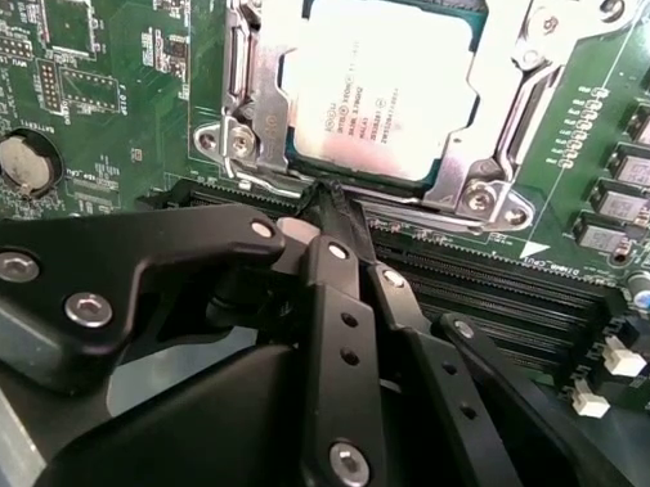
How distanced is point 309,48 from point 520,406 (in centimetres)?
9.6

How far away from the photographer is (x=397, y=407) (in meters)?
0.091

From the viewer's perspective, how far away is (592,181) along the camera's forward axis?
0.141 metres

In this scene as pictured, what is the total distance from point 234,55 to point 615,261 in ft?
0.405

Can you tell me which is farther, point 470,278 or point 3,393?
point 470,278

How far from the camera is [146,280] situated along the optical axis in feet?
0.281

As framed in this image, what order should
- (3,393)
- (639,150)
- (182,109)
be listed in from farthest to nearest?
(182,109) > (639,150) > (3,393)

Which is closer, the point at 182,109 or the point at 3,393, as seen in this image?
the point at 3,393

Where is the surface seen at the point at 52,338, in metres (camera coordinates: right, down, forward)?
(-0.036, 0.013, 0.065)

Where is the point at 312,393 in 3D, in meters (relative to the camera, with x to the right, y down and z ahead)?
(-0.002, 0.021, 0.073)

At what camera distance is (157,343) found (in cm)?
10.0

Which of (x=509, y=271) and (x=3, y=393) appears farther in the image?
(x=509, y=271)

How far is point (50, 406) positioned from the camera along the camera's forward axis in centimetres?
6.7

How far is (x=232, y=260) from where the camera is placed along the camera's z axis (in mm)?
104

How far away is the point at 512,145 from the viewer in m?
0.135

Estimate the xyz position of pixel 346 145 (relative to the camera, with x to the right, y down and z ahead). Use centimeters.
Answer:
(0.6, -2.7, 14.1)

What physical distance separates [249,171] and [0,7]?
0.090 metres

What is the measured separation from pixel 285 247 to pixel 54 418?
0.215ft

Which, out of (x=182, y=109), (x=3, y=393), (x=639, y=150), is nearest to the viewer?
(x=3, y=393)

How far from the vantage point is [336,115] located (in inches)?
5.38

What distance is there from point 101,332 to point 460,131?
101 millimetres

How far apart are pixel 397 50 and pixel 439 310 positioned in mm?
86

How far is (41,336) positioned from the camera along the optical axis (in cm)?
6.5
